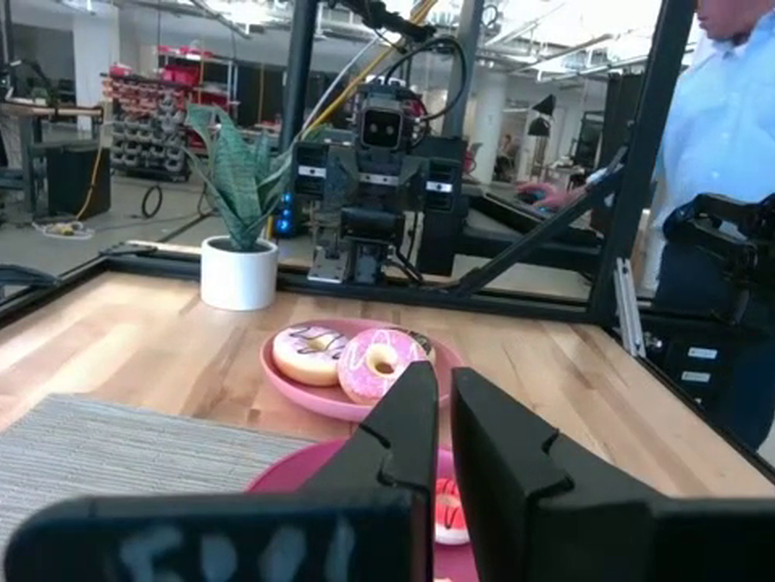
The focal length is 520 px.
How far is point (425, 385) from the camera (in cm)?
9.4
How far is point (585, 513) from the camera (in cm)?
4.9
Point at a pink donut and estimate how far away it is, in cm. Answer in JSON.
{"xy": [367, 362], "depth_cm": 51.3}
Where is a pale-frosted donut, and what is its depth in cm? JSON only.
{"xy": [309, 346], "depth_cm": 55.2}
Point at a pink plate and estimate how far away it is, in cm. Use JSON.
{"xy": [288, 474], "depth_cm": 35.4}
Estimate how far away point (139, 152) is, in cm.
467.6
